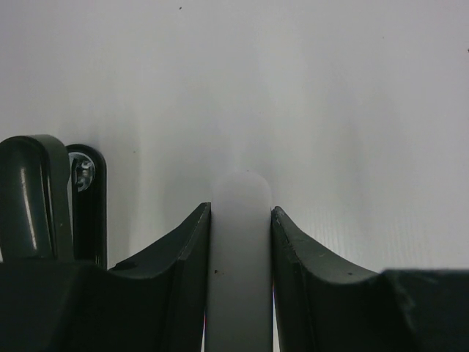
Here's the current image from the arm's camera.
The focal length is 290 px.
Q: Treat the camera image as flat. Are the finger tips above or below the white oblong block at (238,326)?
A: above
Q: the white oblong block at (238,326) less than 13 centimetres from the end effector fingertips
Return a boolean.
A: true
